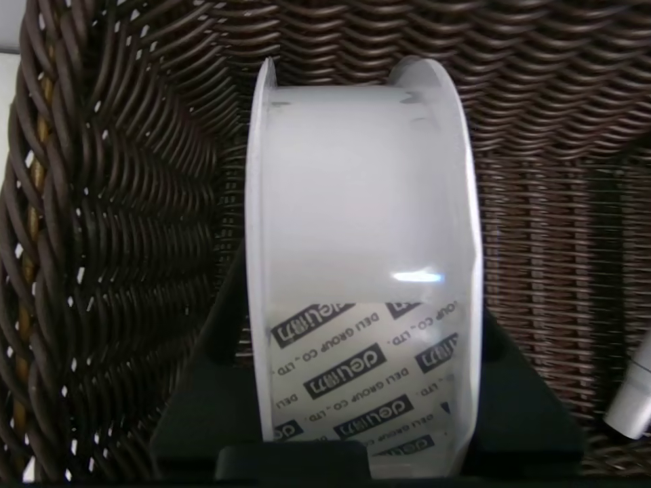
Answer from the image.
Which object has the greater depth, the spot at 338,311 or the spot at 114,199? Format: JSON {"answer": "spot at 114,199"}
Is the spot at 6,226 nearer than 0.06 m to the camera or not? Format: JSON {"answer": false}
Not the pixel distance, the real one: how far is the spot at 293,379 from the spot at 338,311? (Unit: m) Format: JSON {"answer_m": 0.013}
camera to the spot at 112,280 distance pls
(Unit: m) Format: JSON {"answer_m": 0.131}
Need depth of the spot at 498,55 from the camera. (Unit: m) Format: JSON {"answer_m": 0.155}
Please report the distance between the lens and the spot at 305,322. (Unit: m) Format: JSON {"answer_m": 0.069}
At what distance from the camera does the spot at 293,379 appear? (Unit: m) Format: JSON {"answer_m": 0.070}
